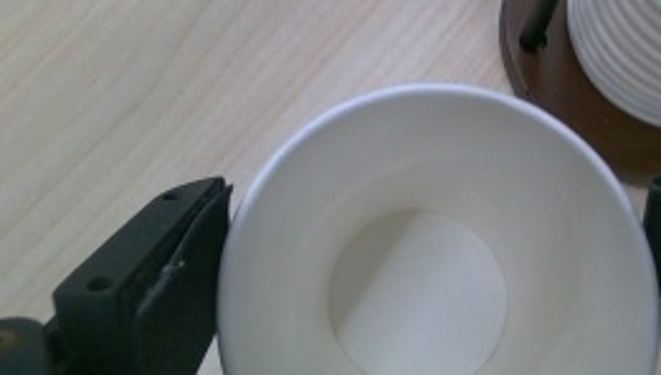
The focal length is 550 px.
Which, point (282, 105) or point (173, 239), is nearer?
point (173, 239)

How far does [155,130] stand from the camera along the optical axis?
18.6 centimetres

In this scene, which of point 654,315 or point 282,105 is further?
point 282,105

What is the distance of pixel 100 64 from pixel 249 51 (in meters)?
0.051

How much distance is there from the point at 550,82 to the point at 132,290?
0.140 metres

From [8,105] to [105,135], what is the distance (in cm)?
3.6

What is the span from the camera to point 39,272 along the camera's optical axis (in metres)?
0.181

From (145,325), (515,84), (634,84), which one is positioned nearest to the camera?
(145,325)

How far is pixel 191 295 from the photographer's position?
0.081 metres

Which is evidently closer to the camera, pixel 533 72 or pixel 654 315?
pixel 654 315

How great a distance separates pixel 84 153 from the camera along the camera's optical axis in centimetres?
18.8

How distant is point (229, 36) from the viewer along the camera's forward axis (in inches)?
7.48

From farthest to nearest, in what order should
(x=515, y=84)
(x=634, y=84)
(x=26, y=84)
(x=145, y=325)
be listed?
1. (x=26, y=84)
2. (x=515, y=84)
3. (x=634, y=84)
4. (x=145, y=325)

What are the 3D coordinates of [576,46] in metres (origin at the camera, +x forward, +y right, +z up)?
(0.161, 0.075, 0.043)

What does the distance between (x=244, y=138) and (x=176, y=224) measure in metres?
0.104

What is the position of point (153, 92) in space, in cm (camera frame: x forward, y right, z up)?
(18.9, -5.9, 3.2)

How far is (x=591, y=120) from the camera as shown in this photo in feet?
0.526

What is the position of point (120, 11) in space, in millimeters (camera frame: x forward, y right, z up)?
(197, -73, 61)

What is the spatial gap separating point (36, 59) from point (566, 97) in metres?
0.177

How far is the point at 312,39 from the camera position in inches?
7.35

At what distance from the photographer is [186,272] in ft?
0.260

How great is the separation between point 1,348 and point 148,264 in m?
0.017

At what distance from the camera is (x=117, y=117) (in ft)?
0.619
